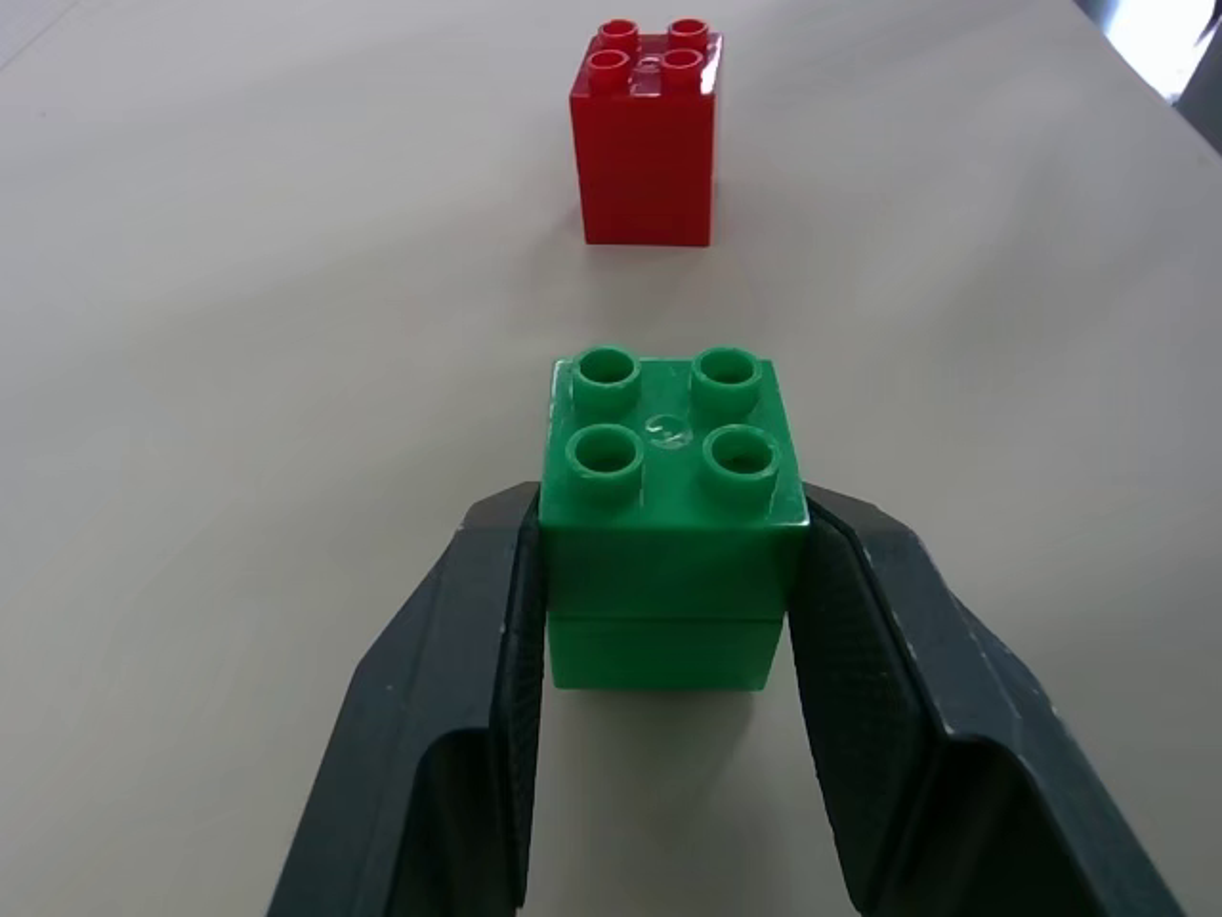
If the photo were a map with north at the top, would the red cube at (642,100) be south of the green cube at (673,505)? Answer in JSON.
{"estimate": "no"}
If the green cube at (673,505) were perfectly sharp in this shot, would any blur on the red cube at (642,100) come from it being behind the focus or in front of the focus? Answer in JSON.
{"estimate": "behind the focus"}
